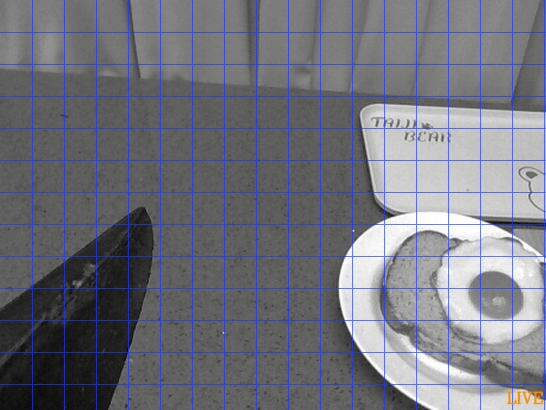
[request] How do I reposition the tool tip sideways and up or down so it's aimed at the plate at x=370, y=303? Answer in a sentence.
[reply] Correction is 4.5 cm to the right and 24.7 cm down.
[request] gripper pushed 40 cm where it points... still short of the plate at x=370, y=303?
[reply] No
